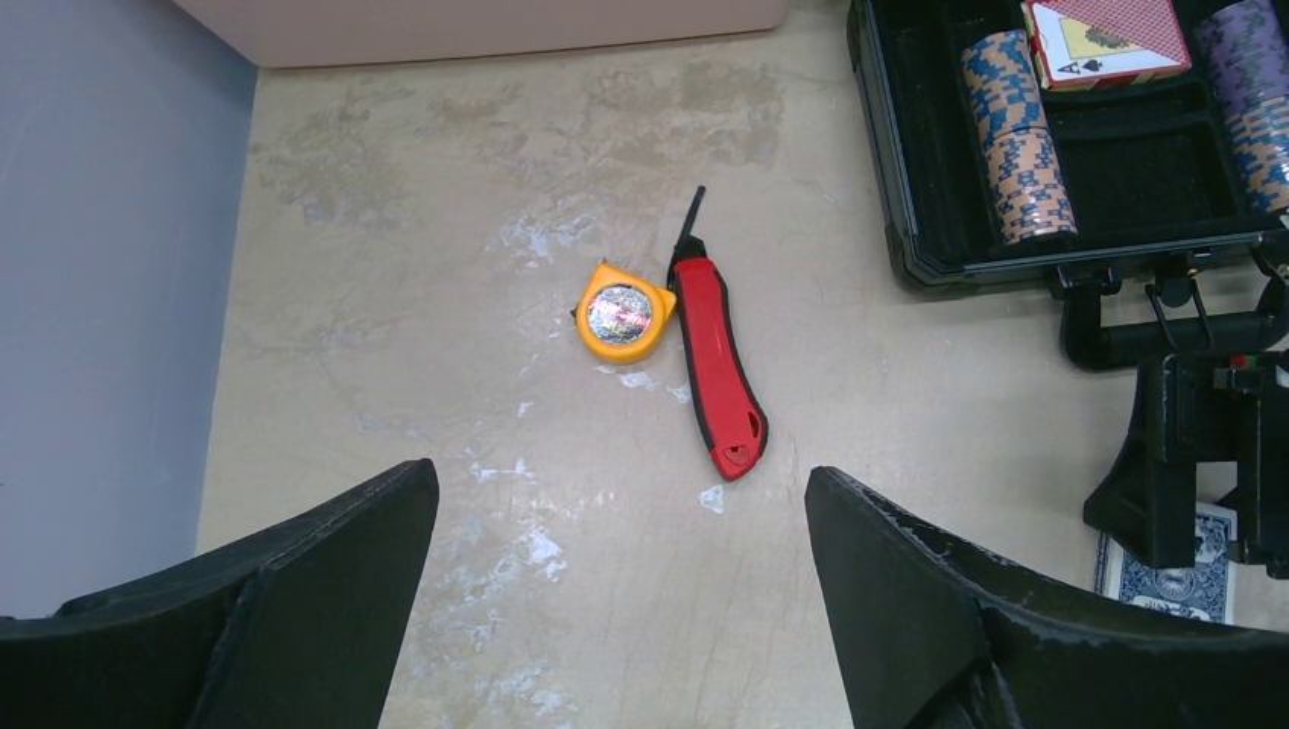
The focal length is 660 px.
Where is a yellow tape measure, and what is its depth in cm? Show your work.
Position in the image: (623, 310)
Edges: (581, 301), (661, 335)
Size in the image = √((661 − 581)² + (335 − 301)²) = 87 px
True size ≈ 5.5 cm
Depth = focal length × true size ÷ size in the image = 660 × 5.5 ÷ 87 = 41.7 cm
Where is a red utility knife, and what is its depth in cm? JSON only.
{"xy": [731, 418], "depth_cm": 39.7}
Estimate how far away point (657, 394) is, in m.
0.42
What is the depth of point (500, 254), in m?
0.45
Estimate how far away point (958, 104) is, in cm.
42.8
